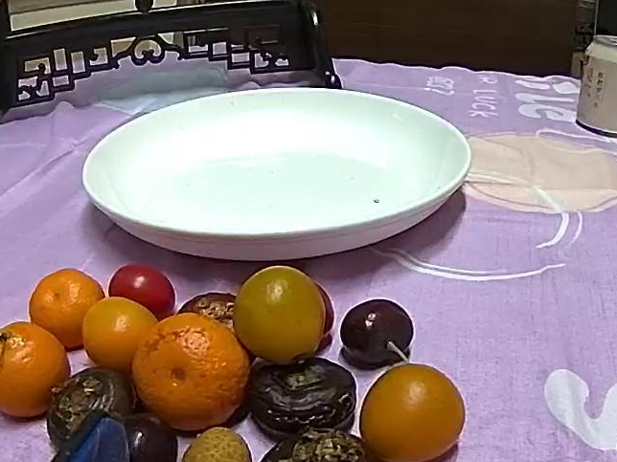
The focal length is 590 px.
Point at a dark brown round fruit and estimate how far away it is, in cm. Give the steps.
Pixel: (377, 328)
Edges: (340, 333), (412, 333)
Apparent size = 412 - 340 = 72 px
Actual size ≈ 3.1 cm
Distance = focal length × actual size / apparent size = 590 × 3.1 / 72 = 25.4 cm
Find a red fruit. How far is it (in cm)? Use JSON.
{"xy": [144, 284], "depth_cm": 25.9}
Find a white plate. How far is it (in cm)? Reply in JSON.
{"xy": [261, 172], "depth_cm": 40.7}
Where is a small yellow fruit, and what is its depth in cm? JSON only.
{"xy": [218, 461], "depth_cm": 18.2}
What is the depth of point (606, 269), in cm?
32.1
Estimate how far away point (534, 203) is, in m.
0.391
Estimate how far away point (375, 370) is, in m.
0.250
